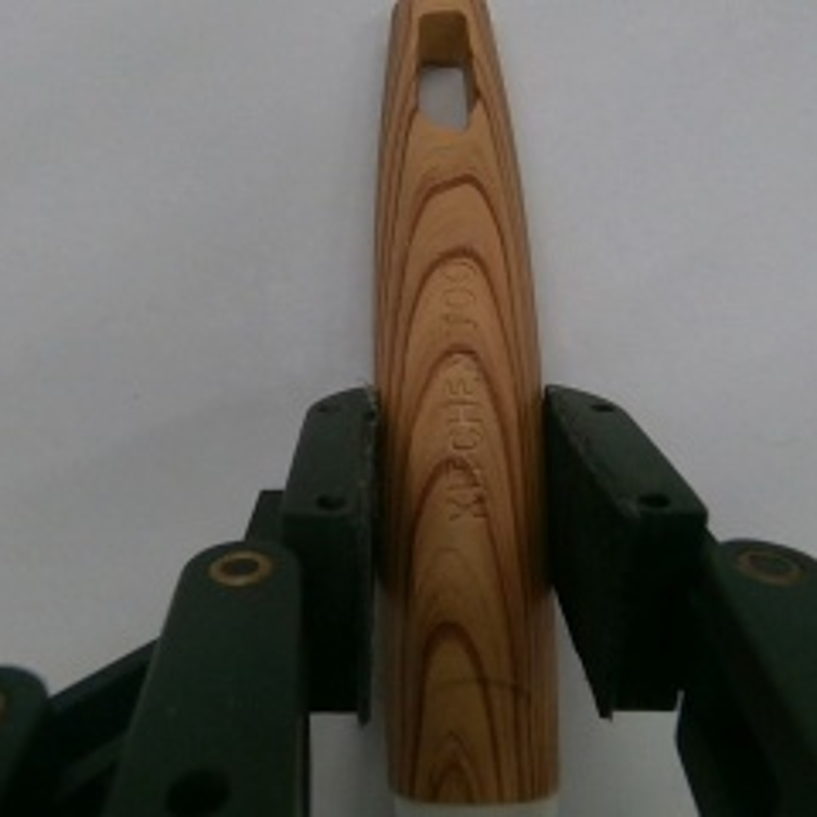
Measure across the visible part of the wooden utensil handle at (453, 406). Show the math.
Physical size ≈ 2.0 cm
Endpoints: (380, 408), (539, 405)
Apparent size = √((539 − 380)² + (408 − 405)²) = 159 px
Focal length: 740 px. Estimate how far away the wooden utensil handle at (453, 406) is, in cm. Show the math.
Distance = focal length × physical size / apparent size = 740 × 2.0 / 159 = 9.3 cm
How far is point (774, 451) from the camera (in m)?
0.115
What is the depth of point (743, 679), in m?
0.061
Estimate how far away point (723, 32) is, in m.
0.130
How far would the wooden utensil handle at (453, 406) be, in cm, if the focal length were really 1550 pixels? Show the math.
Distance = focal length × physical size / apparent size = 1550 × 2.0 / 159 = 19.5 cm
